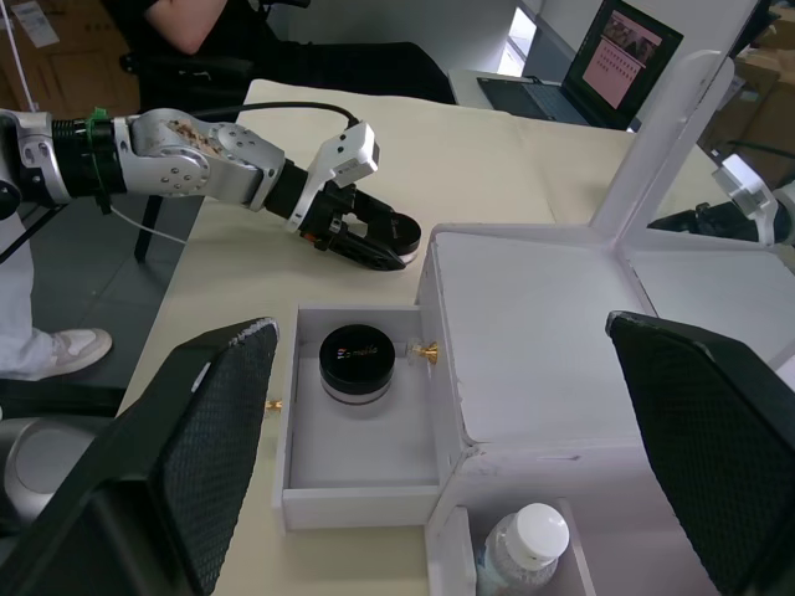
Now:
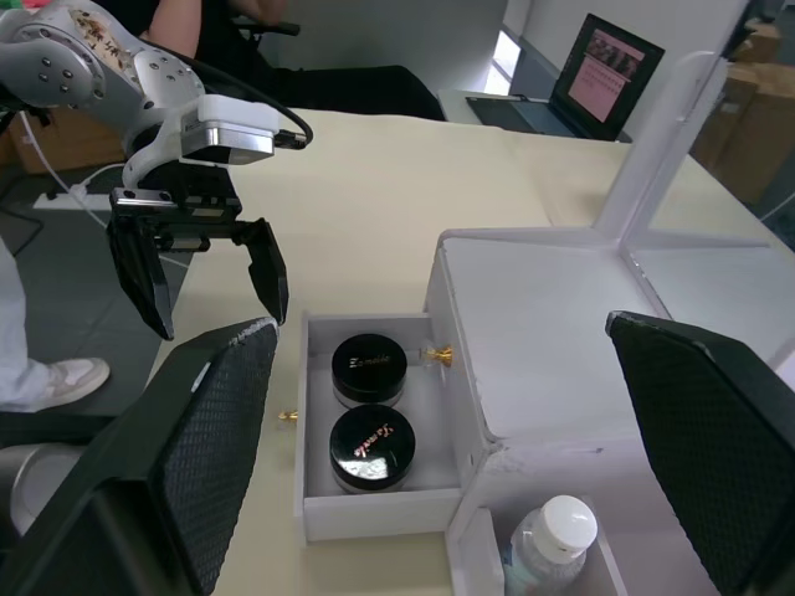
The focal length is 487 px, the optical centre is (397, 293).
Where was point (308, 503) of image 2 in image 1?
[289, 494]
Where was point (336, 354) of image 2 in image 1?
[324, 344]
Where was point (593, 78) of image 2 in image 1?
[608, 63]
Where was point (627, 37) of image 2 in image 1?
[646, 21]
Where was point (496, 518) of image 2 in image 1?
[472, 517]
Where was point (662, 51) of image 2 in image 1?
[681, 37]
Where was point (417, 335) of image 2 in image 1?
[407, 328]
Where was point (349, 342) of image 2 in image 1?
[338, 332]
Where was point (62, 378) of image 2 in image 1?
[65, 347]
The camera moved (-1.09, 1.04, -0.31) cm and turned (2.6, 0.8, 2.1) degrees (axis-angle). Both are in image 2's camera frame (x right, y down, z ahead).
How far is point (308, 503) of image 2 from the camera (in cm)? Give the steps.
Same point in image 1: (289, 494)
Lens distortion: small
With the camera's turn undone = (289, 494) rotated by (-2.6, -0.8, -2.1) degrees = (288, 525)
Shift in y = 525 - 503 = 22 px
Pixels from centre = 525 - 293 = 232 px
Depth = (focal length * move down - pixels from centre * move ahead) / shift = (487 * 1.04 - 232 * (-0.31)) / 22 = (506.48 - (-71.92)) / 22 = 578.4 / 22 = 26.3 cm
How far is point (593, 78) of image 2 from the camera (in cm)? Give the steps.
Same point in image 1: (608, 63)
Lens distortion: small
With the camera's turn undone = (608, 63) rotated by (-2.6, -0.8, -2.1) degrees = (588, 84)
Shift in y = 84 - 78 = 6 px, too small to triangulate
Estimated depth: about 108.1 cm
